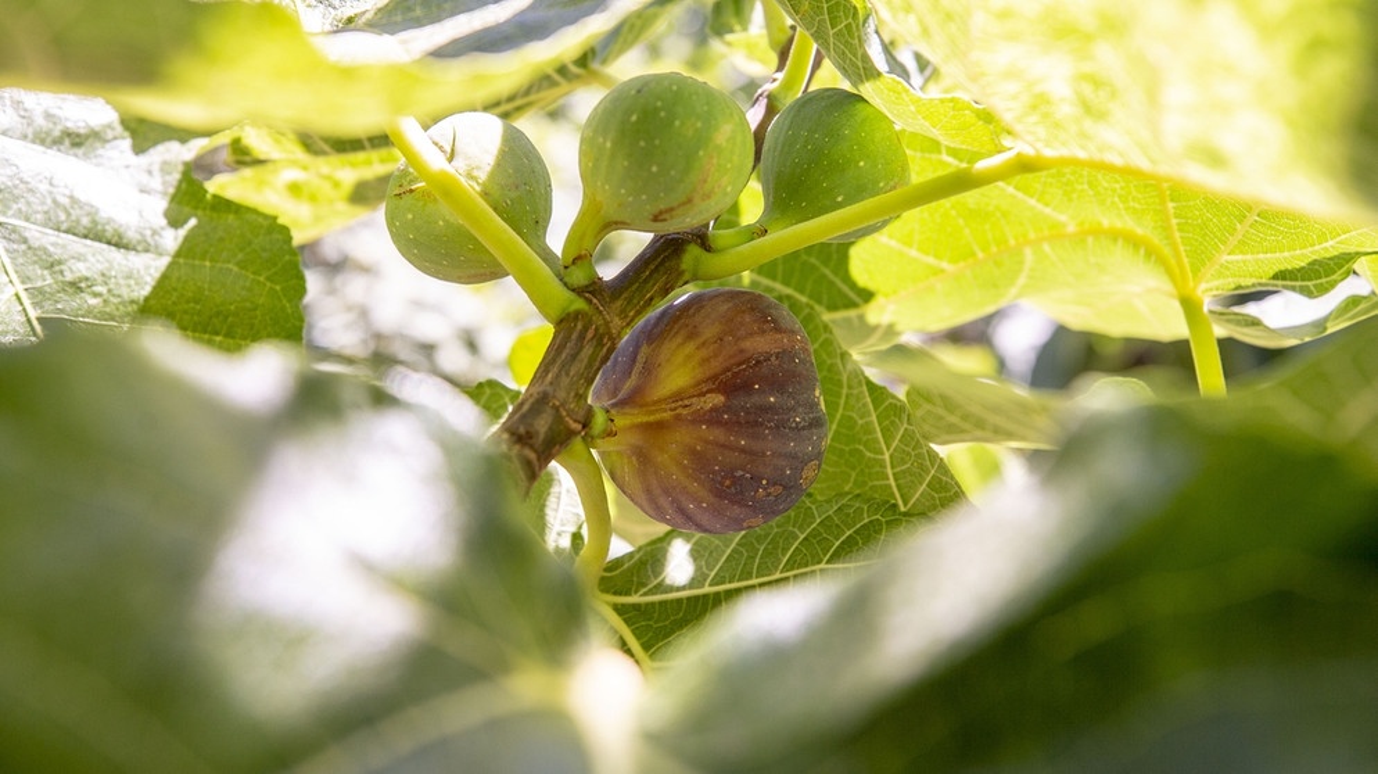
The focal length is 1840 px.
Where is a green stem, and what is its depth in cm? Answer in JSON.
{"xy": [854, 218], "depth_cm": 34.3}
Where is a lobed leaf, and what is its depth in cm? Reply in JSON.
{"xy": [810, 531], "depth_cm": 38.5}
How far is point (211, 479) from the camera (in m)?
0.239
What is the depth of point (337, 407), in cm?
24.8
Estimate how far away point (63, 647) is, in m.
0.231
